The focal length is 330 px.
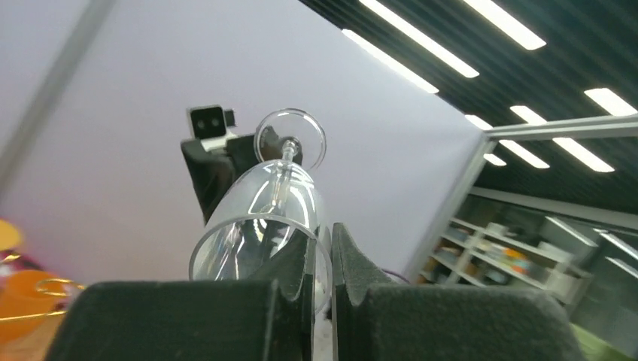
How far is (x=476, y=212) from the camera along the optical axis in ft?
17.268

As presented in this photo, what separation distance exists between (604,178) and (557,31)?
218.3 centimetres

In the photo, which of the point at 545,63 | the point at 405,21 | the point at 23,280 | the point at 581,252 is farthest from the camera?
the point at 581,252

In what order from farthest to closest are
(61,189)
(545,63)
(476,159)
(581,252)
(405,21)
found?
(581,252) > (405,21) > (545,63) > (476,159) > (61,189)

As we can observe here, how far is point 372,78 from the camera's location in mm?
853

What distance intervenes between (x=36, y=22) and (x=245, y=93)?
457 mm

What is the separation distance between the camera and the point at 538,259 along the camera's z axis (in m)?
3.891

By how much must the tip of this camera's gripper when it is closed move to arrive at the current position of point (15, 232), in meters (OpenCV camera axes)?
(-0.331, 0.033, 0.195)

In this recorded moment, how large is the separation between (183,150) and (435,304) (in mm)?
362

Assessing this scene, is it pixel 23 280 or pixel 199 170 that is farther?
pixel 23 280

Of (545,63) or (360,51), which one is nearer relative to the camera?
(360,51)

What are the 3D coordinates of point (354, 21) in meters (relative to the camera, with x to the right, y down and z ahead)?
(0.279, -1.520, 3.024)

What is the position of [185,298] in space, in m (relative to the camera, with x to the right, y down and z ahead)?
(-0.014, 0.012, 0.033)

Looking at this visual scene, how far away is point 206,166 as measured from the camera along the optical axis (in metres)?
0.328

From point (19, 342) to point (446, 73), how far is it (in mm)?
3296

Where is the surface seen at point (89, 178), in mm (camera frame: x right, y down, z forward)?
(-570, -13, 777)

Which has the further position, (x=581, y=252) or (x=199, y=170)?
(x=581, y=252)

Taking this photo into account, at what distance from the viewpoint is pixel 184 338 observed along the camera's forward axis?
0.031 metres

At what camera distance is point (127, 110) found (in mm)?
774

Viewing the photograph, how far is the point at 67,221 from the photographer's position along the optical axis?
78.0 cm

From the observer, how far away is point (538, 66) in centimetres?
224.8

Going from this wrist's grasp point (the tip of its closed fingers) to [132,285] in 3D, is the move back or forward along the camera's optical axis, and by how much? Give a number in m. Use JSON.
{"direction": "back", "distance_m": 0.115}

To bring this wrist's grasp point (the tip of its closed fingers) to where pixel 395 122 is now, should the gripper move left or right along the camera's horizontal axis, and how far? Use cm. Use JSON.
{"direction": "right", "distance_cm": 19.1}

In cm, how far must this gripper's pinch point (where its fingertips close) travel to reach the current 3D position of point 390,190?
76.6

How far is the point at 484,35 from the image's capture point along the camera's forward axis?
2268mm

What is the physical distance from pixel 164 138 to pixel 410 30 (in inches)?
97.21

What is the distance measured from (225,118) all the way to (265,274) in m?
0.373
